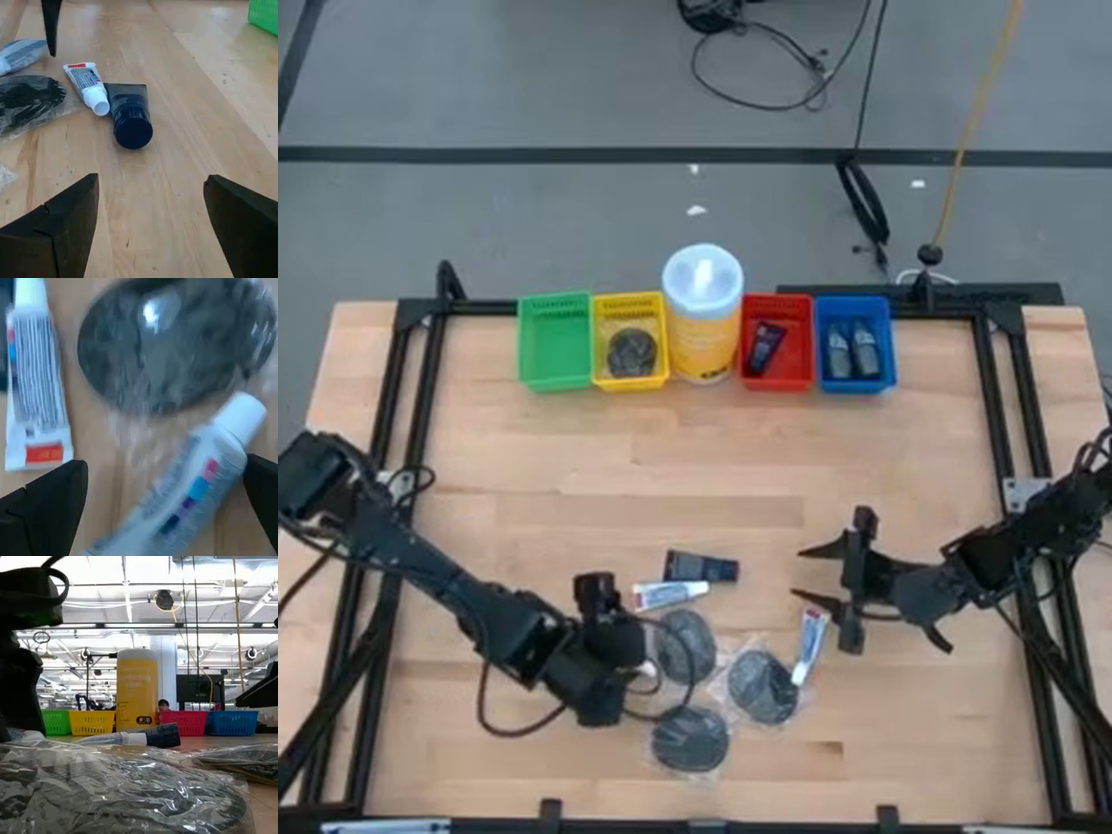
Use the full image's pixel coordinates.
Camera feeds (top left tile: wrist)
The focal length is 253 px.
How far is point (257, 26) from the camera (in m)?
0.44
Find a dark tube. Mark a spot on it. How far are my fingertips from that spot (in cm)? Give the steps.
Where the fingertips would meet: pixel (150, 183), depth ≈ 10.9 cm
Dark tube: pixel (129, 112), depth ≈ 19.7 cm
Ahead = object depth - fingertip depth = 19.7 - 10.9 = 8.8 cm
Right of the fingertips ≈ -0.8 cm
Down from the fingertips ≈ -4.0 cm
Total distance = √(ahead² + right² + down²) = √(8.8² + (-0.8)² + (-4.0)²) = 9.7 cm
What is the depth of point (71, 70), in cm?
27.4
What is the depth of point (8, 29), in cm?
36.8
